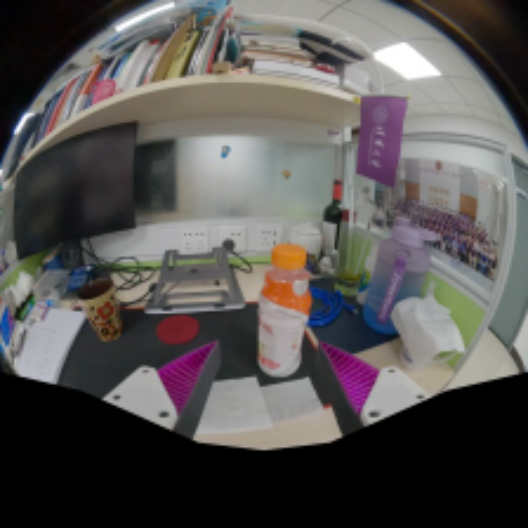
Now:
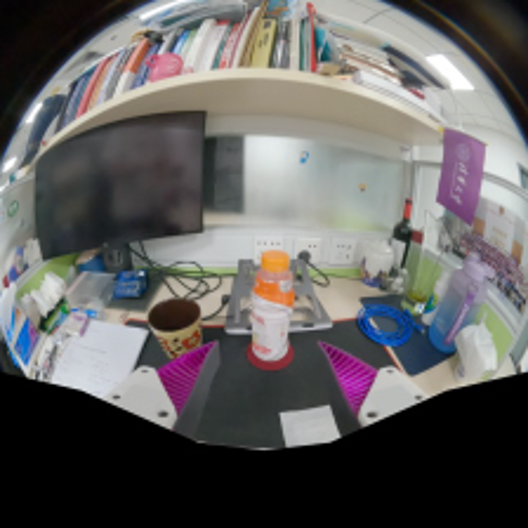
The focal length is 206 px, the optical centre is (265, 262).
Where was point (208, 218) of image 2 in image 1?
[143, 215]
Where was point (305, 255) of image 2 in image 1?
[229, 244]
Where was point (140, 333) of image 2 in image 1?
[80, 315]
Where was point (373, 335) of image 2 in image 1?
hidden
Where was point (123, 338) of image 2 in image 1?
[69, 319]
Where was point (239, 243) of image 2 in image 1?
[168, 237]
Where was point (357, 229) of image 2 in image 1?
[285, 216]
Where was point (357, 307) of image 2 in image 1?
hidden
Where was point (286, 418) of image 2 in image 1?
hidden
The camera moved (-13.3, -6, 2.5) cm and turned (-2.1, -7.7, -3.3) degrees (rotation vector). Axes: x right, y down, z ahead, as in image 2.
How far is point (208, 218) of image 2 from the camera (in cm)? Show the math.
In image 1: (143, 215)
Lens distortion: too large to triangulate
Depth by eye: about 55.6 cm
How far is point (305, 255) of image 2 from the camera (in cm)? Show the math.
In image 1: (229, 244)
Lens distortion: small
Corrected for the turn = (229, 244) rotated by (2.1, 7.7, 3.3) degrees = (258, 235)
Disparity in x = 258 - 305 = -47 px
Pixels from centre = 258 - 265 = -7 px
Depth = (focal length * move right - pixels from centre * move ahead) / disparity = (206 * (-13.3) - (-7) * 2.5) / (-47) = (-2739.8 - (-17.5)) / (-47) = -2722.3 / (-47) = 57.9 cm
